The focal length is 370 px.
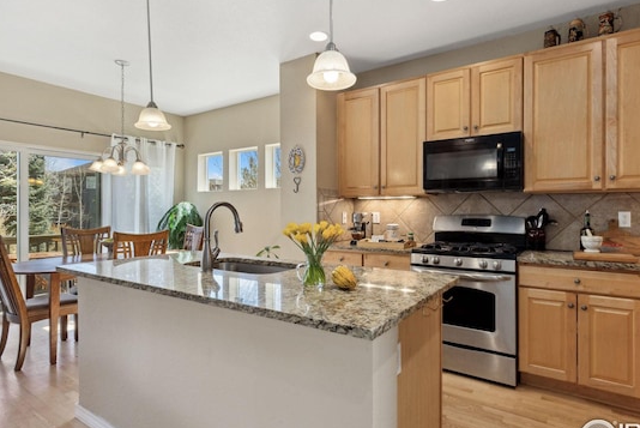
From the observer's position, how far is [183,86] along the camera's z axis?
4.52 metres

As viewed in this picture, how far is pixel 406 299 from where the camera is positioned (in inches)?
50.2

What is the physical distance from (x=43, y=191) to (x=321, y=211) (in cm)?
347

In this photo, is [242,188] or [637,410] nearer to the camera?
[637,410]

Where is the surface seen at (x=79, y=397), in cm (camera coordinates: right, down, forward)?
(-141, 108, 227)

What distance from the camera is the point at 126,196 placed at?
517 centimetres

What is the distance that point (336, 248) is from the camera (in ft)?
11.2

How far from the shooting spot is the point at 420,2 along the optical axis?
2.58 m

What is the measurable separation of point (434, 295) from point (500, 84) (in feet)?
7.21

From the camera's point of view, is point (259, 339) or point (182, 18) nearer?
point (259, 339)

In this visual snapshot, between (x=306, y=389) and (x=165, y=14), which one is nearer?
(x=306, y=389)

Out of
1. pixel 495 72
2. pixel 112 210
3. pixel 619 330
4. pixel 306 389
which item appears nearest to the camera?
pixel 306 389

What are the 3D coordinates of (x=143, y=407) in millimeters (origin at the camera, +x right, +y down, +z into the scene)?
(-861, 944, 1869)

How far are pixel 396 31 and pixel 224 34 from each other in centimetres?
144

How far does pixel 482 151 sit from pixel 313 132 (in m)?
1.55

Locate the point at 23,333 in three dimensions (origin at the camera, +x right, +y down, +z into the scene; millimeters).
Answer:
(-2281, 923, 2999)

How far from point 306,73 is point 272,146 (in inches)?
57.9

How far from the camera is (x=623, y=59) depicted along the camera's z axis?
7.59ft

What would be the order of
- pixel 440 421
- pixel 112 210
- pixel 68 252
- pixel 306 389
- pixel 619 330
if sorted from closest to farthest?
pixel 306 389 < pixel 440 421 < pixel 619 330 < pixel 68 252 < pixel 112 210

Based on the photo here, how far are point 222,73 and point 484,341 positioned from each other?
12.0 feet

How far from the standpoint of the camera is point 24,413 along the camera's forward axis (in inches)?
94.4

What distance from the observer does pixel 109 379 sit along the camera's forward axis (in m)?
2.06

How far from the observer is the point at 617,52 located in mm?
2335
